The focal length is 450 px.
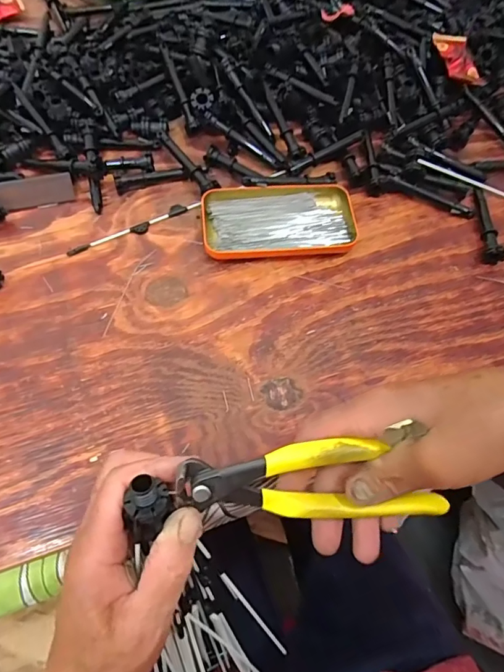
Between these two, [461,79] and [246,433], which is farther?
[461,79]

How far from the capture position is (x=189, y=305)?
0.401 meters

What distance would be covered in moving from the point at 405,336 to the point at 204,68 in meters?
0.360

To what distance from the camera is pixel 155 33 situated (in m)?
0.524

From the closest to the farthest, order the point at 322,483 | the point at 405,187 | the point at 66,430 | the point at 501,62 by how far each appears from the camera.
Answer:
the point at 322,483 < the point at 66,430 < the point at 405,187 < the point at 501,62

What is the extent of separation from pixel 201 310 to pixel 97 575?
224 mm

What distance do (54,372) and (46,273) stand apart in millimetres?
100

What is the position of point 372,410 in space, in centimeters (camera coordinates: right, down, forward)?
(6.5, 4.0, 24.4)

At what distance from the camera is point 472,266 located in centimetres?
43.9

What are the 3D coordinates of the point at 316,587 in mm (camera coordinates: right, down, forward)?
(70, 271, 485)

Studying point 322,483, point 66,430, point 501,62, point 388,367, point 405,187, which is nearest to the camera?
point 322,483

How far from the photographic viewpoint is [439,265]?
437 millimetres

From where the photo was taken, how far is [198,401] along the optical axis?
1.187 feet

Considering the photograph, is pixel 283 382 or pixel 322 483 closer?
pixel 322 483

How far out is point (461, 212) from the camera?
46.4 centimetres

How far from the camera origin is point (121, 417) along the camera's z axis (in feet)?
1.160

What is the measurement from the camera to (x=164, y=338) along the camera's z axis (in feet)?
1.262

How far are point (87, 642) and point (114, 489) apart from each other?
2.90 inches

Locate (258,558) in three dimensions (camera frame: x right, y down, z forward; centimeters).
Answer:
(0.7, 24.8, 50.3)

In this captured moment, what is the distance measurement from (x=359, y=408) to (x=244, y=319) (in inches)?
6.76

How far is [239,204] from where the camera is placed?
45.0 centimetres

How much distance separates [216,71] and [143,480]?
1.474 feet
